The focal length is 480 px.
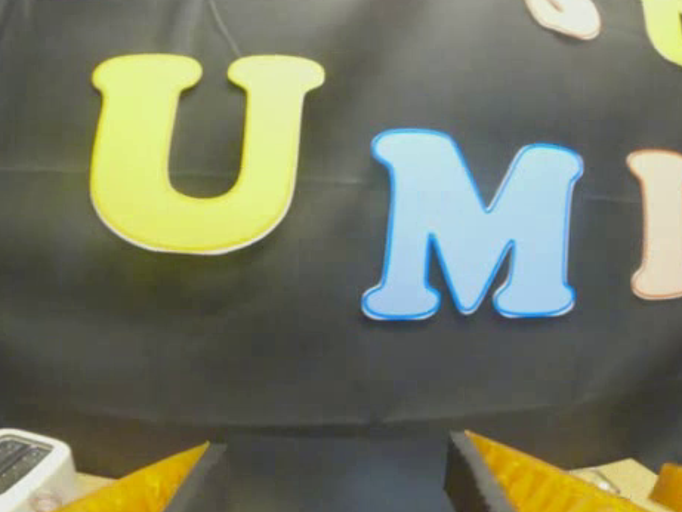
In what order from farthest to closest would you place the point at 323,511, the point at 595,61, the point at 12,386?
the point at 595,61 > the point at 12,386 > the point at 323,511

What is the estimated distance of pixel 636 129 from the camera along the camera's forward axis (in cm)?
73.7

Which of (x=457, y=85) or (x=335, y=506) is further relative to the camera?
(x=457, y=85)

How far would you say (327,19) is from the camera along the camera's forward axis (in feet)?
2.185

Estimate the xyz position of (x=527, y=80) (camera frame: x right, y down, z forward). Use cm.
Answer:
(31.8, -33.3, 70.7)

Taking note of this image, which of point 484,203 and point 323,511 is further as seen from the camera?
point 484,203

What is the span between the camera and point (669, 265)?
0.744m

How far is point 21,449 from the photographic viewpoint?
0.466 metres

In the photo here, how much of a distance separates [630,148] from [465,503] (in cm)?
84.6

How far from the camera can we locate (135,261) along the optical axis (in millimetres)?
636

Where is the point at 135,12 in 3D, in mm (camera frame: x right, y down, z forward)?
(-334, -451, 626)

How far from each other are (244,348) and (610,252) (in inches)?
24.87

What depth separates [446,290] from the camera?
708 mm

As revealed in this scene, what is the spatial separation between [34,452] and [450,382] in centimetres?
61.5

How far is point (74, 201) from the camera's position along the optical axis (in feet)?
2.023

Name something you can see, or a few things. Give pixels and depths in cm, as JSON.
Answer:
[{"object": "black electric oven", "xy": [338, 500], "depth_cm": 43.1}]

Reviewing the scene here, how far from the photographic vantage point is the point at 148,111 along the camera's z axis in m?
0.627

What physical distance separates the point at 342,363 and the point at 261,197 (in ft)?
0.979
